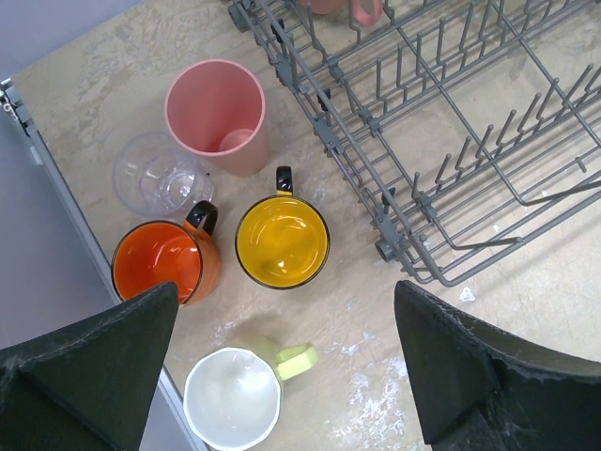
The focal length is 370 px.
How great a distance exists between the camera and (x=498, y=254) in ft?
0.860

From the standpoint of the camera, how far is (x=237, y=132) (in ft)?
1.422

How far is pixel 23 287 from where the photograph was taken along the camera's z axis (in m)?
0.345

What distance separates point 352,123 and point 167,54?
9.75 inches

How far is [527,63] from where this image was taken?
44.0 cm

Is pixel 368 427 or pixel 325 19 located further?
pixel 325 19

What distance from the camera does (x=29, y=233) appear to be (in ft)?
1.287

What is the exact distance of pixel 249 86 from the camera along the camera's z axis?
0.331m

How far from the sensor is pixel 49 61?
45.7 centimetres

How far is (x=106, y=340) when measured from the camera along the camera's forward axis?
0.094 m

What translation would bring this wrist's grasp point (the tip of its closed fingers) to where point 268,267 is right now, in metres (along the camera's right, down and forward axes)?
(-0.034, 0.019, 0.266)

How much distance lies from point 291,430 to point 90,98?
0.466 m

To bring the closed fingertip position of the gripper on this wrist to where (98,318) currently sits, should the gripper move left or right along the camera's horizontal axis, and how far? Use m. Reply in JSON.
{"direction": "left", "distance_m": 0.050}

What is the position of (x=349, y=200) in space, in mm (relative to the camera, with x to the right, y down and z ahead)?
(52, -33, 429)

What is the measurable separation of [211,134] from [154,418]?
1.046 ft

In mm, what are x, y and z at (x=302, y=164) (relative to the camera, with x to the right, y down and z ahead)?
(-3, -76, 435)

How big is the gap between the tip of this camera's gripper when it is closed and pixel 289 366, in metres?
0.192

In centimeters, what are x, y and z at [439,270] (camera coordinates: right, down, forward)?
(9.4, 2.9, 25.6)

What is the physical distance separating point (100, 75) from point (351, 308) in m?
0.421

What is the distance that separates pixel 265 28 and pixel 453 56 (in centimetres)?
23.1

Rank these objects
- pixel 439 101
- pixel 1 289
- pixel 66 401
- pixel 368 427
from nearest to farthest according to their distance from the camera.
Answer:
1. pixel 66 401
2. pixel 1 289
3. pixel 368 427
4. pixel 439 101

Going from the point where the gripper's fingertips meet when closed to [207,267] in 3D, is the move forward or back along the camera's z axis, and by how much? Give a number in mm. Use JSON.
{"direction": "forward", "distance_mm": 204}

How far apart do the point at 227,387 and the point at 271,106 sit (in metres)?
0.329

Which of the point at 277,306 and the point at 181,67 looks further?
the point at 181,67

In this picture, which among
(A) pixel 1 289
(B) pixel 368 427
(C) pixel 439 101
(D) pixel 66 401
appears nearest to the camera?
(D) pixel 66 401

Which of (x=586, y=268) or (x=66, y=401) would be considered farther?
(x=586, y=268)

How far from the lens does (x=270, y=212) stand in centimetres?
38.7
